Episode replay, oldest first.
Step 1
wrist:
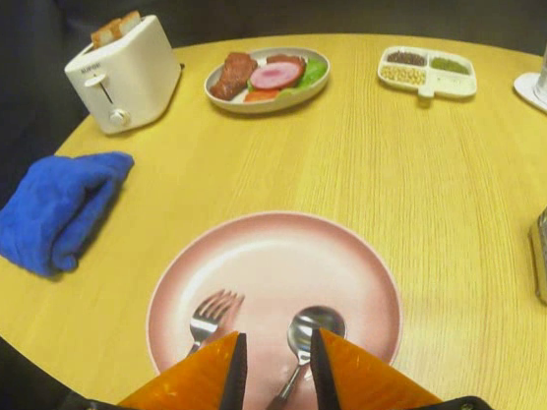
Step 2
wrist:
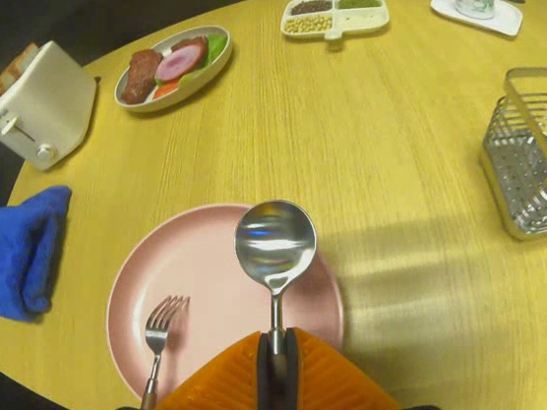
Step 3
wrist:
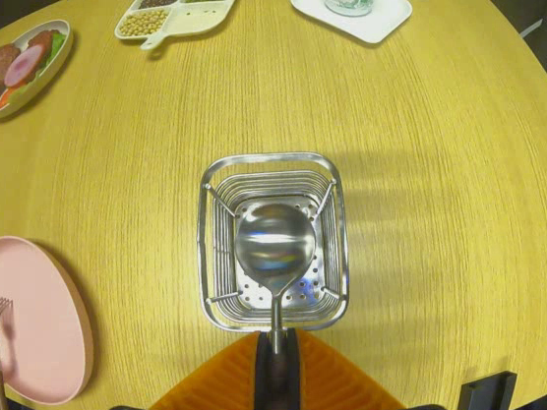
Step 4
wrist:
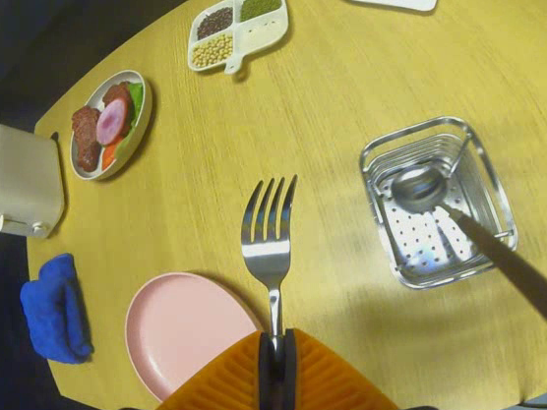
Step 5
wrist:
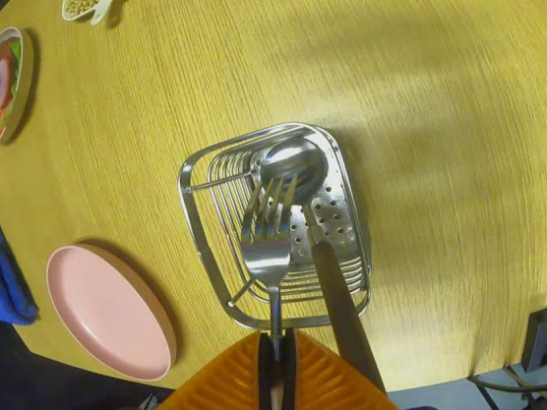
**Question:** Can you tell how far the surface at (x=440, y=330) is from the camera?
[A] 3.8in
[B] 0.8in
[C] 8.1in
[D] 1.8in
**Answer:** C

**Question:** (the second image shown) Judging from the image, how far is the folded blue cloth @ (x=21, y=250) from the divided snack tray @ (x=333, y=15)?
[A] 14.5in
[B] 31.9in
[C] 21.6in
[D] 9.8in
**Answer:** C

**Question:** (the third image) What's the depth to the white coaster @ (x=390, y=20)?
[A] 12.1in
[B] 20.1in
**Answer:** A

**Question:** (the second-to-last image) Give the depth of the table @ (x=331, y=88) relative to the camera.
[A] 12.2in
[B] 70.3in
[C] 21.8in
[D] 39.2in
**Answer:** A

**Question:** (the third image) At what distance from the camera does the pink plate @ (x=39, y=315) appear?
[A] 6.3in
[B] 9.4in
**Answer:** B

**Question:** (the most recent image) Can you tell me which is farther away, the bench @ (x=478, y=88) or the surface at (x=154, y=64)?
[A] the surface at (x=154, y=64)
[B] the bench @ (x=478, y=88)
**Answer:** A

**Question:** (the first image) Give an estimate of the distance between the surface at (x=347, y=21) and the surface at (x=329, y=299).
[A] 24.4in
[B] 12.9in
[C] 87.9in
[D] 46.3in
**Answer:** A

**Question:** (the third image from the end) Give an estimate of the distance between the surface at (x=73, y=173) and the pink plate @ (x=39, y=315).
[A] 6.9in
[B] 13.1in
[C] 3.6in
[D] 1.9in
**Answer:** A

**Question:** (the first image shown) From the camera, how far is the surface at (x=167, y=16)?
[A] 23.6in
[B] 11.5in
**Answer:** A

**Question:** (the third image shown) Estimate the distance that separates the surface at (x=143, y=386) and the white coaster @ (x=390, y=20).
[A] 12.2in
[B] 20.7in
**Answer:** B

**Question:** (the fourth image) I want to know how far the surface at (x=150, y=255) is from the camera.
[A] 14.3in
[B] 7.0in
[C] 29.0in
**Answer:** A

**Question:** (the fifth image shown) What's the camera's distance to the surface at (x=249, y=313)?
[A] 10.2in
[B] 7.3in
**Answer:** A

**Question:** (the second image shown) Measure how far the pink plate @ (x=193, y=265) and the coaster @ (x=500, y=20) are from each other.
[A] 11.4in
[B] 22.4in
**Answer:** B

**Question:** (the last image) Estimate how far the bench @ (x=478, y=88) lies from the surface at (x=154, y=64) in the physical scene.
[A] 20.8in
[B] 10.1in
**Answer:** B

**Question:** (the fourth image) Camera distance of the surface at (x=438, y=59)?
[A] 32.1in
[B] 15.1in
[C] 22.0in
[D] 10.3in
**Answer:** D

